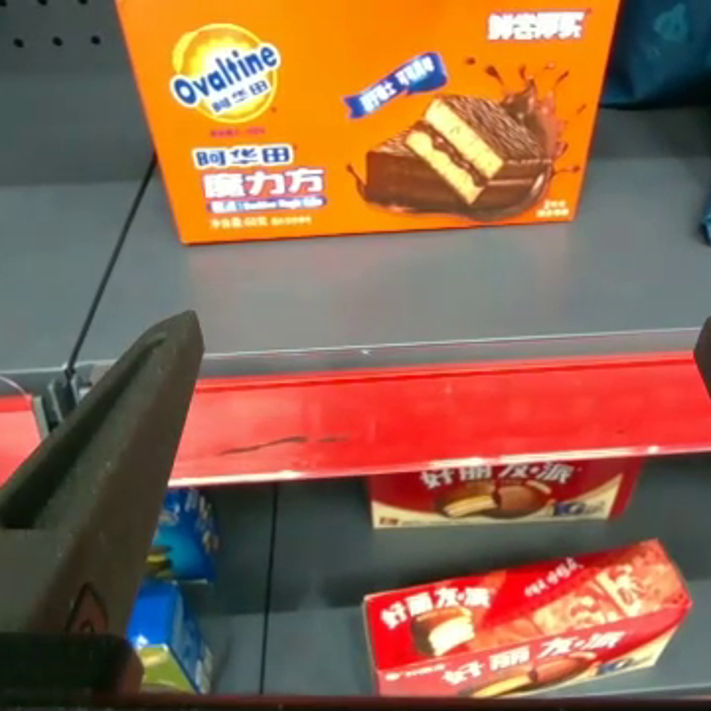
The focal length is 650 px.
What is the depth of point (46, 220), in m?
0.306
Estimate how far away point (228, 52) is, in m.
0.236
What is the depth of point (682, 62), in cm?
35.7
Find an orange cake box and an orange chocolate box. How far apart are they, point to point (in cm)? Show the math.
Orange cake box: at (356, 117), depth ≈ 26.2 cm
Orange chocolate box: at (522, 631), depth ≈ 46.4 cm
Offset across the image ≈ 31.0 cm
Depth offset = 46.4 - 26.2 = 20.2 cm
Distance = √(offset across the image² + depth offset²) = √(31.0² + 20.2²) = 37.0 cm
